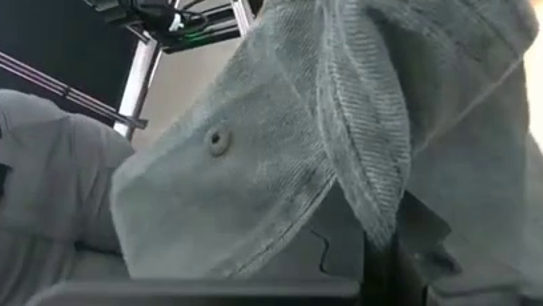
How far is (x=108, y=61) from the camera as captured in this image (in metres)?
2.639

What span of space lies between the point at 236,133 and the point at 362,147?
42 mm

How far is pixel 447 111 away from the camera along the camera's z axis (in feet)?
0.304

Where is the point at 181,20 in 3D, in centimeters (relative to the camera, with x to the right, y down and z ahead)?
(-17.2, -25.7, 84.9)

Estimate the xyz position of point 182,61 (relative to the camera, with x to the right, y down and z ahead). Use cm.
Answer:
(-50.6, -53.2, 255.8)

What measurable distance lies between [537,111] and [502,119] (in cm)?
38.7

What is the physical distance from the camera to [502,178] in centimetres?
10.4

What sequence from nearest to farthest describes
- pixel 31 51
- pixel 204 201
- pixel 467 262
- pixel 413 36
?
pixel 467 262 < pixel 413 36 < pixel 204 201 < pixel 31 51

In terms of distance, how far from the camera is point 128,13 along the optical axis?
2.551 feet

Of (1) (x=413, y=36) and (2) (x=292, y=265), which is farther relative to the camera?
(1) (x=413, y=36)

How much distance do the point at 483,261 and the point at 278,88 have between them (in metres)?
0.064

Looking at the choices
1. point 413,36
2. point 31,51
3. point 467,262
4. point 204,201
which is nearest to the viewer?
point 467,262

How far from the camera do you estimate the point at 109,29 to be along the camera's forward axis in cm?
264.3

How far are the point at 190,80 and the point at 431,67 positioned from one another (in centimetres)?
242.0

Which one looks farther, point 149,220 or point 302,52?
point 149,220

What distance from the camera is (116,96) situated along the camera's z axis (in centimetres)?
266.7

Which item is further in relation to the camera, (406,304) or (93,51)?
(93,51)

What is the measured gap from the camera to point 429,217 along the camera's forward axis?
0.251 feet

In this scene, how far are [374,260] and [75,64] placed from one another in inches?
105.94

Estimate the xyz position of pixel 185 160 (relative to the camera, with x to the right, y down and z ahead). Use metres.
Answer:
(-0.023, 0.002, 0.122)

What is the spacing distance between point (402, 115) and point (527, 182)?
52mm

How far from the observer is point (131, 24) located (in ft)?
2.650

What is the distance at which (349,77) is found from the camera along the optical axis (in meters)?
0.085
